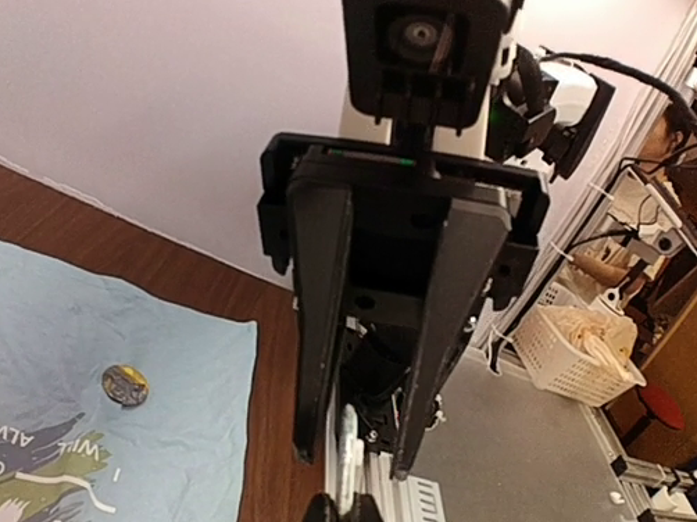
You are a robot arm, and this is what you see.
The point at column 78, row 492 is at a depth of 9.7 inches.
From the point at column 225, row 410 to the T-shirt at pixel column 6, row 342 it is 8.4 inches.
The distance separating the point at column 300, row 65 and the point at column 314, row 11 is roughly 2.9 inches.
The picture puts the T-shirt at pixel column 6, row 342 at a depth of 13.0 inches.
